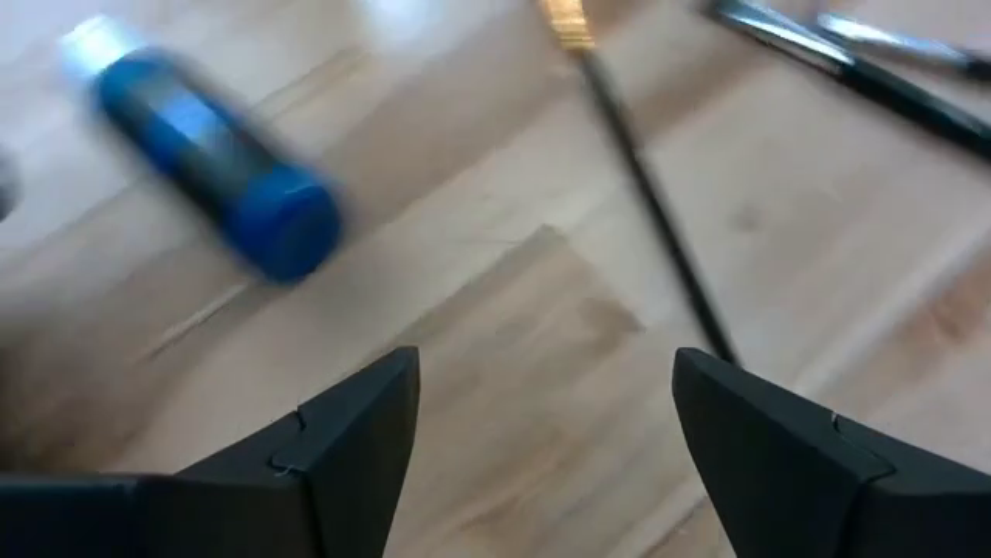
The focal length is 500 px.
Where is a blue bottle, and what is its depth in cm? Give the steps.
Position in the image: (217, 163)
Edges: (166, 179), (234, 105)
Apparent span = √((234 − 166)² + (179 − 105)²) = 100 px
Actual span ≈ 3.0 cm
Depth = focal length × actual span / apparent span = 500 × 3.0 / 100 = 15.0 cm
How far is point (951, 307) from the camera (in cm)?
15.1
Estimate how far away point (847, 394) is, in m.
0.14
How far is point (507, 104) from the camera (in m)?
0.17
